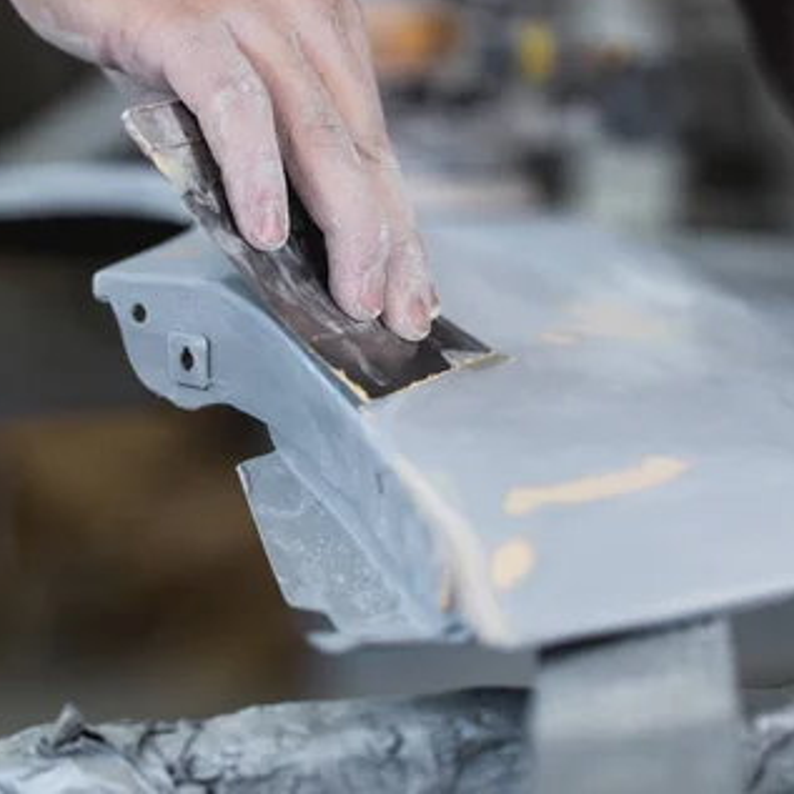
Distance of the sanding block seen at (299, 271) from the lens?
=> 24.9 inches
